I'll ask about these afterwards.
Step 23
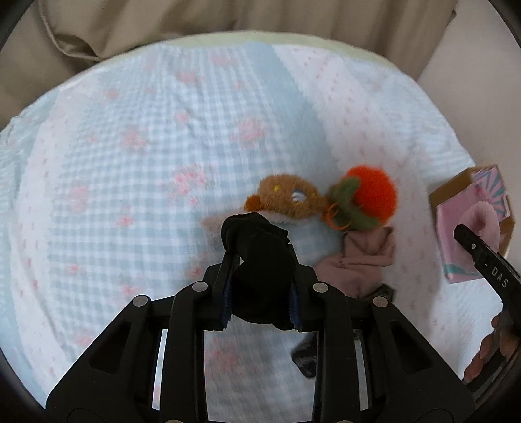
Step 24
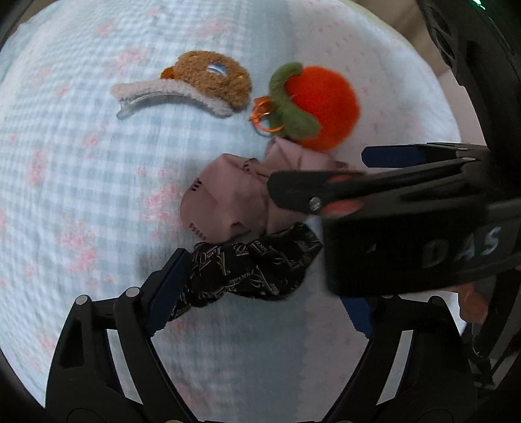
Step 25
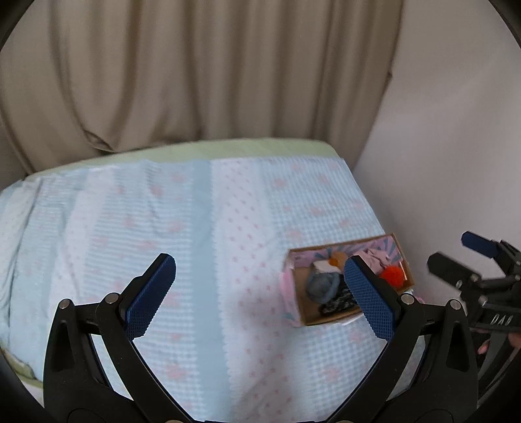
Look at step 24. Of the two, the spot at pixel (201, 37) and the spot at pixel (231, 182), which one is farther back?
The spot at pixel (201, 37).
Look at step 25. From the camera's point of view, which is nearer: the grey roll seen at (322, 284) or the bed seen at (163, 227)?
The grey roll.
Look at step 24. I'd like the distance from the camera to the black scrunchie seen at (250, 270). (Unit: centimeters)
10.9 cm.
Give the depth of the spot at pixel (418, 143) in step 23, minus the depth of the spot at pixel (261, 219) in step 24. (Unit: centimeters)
17.0 cm.
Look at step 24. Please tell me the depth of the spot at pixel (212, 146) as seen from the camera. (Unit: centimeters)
16.0 cm.
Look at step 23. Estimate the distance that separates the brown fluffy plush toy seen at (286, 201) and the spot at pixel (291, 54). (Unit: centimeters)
37.6 cm.
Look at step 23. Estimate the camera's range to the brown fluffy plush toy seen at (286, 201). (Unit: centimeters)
18.9 cm.
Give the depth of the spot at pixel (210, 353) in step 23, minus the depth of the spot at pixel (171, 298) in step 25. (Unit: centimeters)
-27.0 cm.
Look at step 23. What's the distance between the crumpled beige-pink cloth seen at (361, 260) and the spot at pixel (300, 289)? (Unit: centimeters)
14.9 cm.
